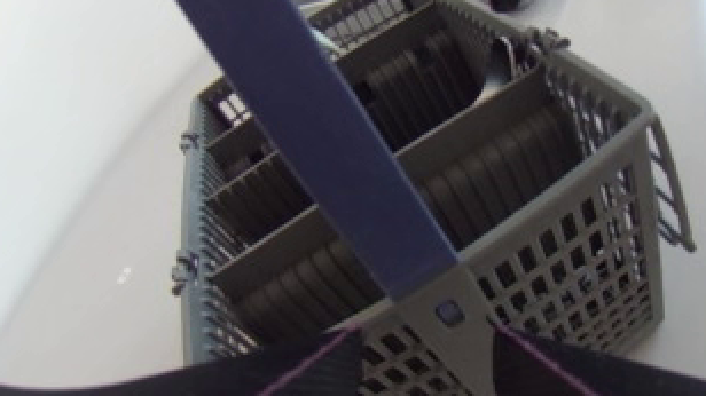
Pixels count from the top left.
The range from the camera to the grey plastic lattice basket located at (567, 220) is 13.5 centimeters.
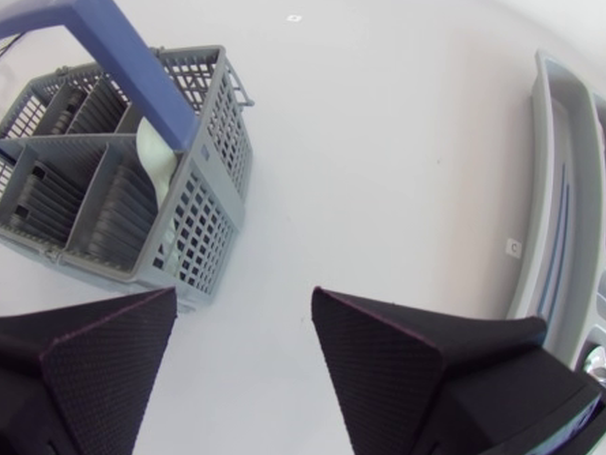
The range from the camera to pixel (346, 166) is 26.4 centimeters.
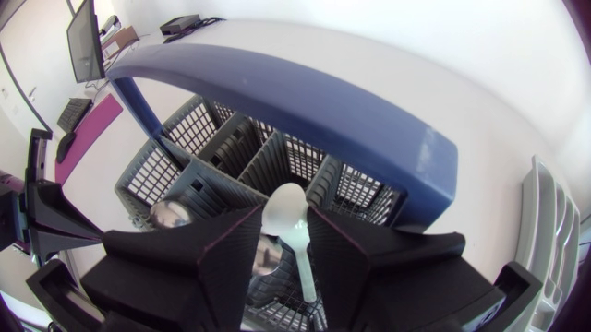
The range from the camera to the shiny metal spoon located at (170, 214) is 14.9 centimeters.
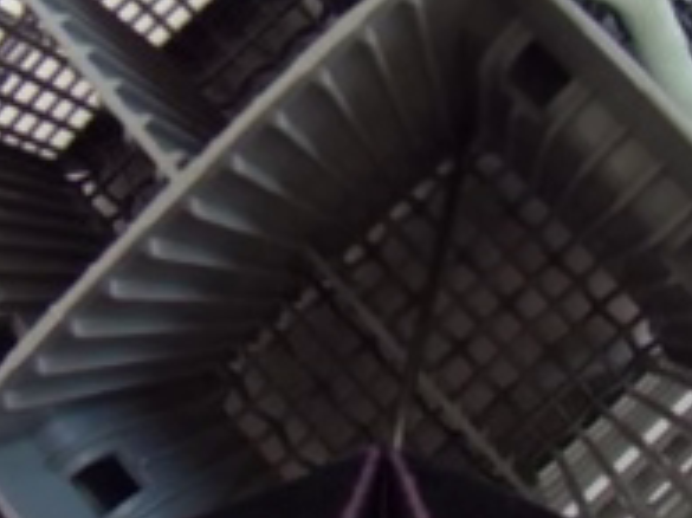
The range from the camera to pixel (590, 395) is 19.2 centimeters.
